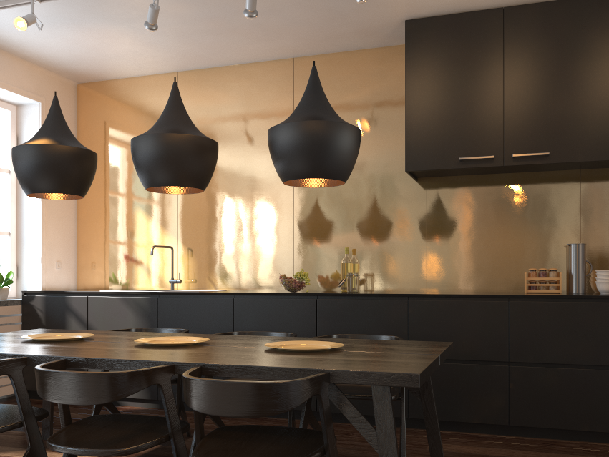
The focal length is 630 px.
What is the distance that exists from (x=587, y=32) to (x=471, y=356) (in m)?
2.18

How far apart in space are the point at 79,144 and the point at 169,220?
233cm

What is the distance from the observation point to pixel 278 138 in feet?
8.85

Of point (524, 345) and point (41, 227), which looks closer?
point (524, 345)

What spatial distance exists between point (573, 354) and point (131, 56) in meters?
3.99

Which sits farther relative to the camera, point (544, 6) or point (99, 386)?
point (544, 6)

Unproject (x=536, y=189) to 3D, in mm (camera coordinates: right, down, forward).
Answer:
(1668, -275, 4594)

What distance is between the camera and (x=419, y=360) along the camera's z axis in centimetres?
237

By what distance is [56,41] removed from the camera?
16.2ft

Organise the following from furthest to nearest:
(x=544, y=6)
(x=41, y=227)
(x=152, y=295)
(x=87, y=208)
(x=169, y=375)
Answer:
(x=87, y=208)
(x=41, y=227)
(x=152, y=295)
(x=544, y=6)
(x=169, y=375)

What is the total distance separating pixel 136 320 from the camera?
478 cm

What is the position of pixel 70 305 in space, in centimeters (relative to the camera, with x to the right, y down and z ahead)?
(-186, 61, 498)

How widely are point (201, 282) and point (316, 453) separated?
3.45 metres

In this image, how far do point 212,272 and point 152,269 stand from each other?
60 cm

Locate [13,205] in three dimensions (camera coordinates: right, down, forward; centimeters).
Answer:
(-250, -19, 545)

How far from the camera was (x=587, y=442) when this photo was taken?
3735 mm

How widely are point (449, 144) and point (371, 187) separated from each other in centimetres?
82

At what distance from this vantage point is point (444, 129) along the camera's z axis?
172 inches

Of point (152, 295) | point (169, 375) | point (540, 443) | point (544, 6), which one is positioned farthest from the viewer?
point (152, 295)

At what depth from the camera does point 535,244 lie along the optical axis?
4.56 meters

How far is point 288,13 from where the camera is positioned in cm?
443

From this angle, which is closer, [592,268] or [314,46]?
[592,268]

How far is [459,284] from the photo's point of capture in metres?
4.71
